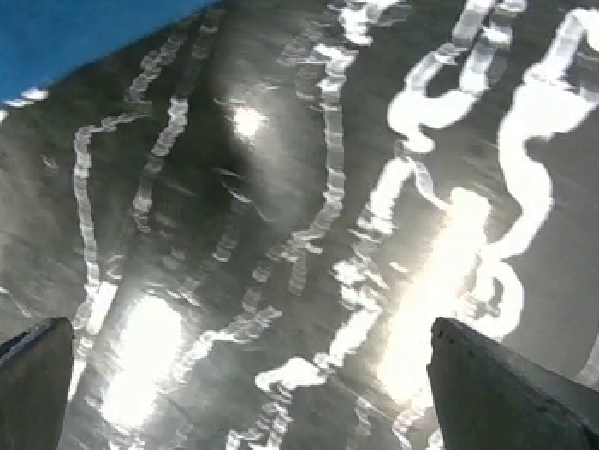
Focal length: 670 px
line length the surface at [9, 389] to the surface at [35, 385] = 0.013 m
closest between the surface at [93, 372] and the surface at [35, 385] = The surface at [35, 385]
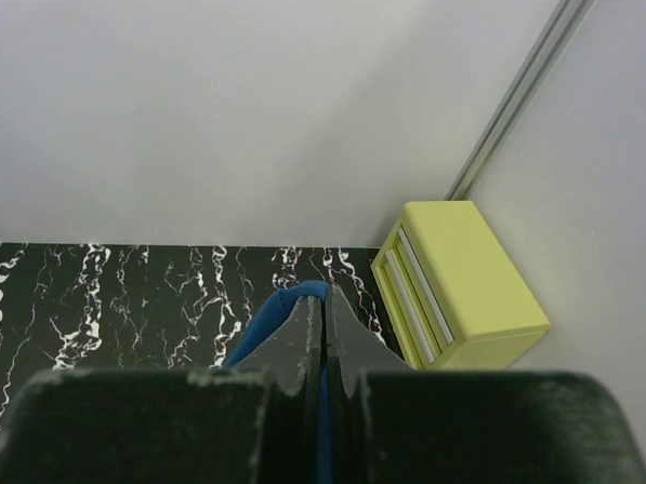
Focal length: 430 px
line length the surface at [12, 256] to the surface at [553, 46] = 0.926 m
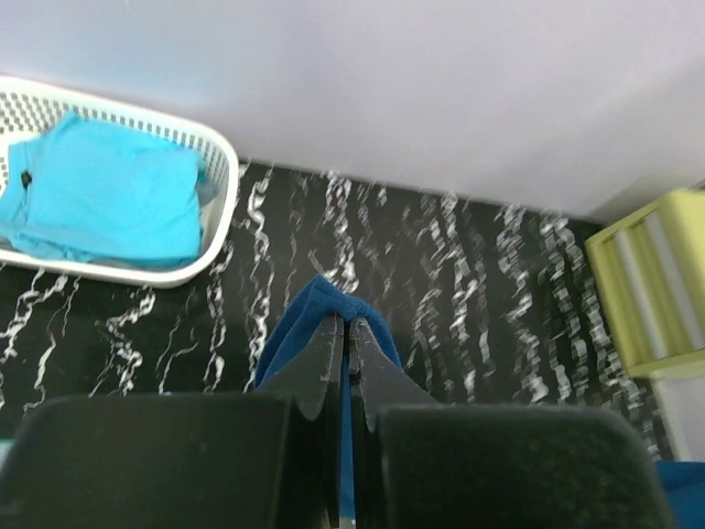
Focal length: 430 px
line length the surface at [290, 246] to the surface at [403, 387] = 0.590 m
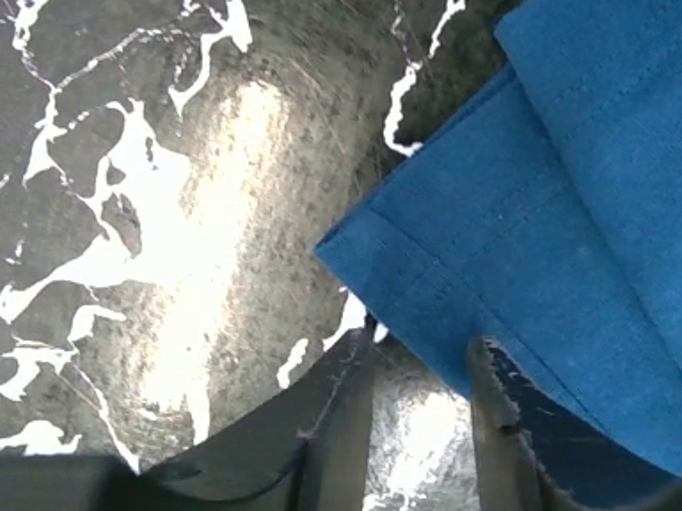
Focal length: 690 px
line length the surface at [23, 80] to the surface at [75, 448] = 0.085 m
